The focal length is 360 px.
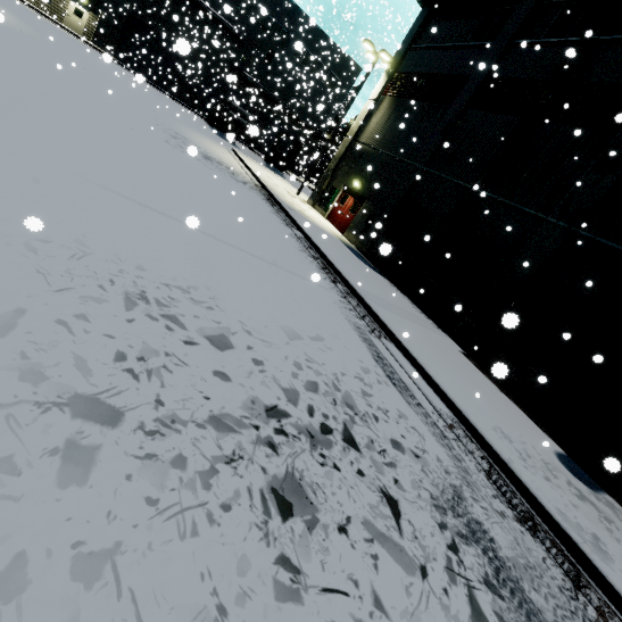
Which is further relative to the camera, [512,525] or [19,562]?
[512,525]

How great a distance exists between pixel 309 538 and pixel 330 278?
28.5 ft

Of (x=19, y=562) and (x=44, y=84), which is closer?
(x=19, y=562)

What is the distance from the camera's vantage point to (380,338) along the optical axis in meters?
8.63

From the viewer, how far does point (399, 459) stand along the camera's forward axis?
15.3ft

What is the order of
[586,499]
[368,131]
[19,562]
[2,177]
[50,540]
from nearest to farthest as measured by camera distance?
[19,562] < [50,540] < [2,177] < [586,499] < [368,131]

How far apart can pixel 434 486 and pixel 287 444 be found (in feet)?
7.29

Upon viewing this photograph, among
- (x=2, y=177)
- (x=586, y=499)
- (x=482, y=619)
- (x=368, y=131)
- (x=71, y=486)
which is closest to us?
(x=71, y=486)

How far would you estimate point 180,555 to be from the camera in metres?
2.33

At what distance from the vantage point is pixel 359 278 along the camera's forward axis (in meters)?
12.5

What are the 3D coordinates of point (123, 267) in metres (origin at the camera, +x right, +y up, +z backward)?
(-2.44, 0.56, -4.90)

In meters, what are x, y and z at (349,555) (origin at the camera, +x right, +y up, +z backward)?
(0.33, -2.04, -3.00)

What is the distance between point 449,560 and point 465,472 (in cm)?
203

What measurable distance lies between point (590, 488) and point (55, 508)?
928 centimetres

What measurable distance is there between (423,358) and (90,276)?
6.69 meters

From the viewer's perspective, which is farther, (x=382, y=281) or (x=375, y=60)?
(x=375, y=60)

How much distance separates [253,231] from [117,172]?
3.59 m

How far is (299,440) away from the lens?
3904mm

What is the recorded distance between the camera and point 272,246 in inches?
411

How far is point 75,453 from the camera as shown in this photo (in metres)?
2.53

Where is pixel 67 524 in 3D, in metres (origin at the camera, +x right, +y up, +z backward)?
(-1.40, -1.24, -2.17)

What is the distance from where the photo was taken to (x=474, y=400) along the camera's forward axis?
7853mm

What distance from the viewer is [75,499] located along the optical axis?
2299mm
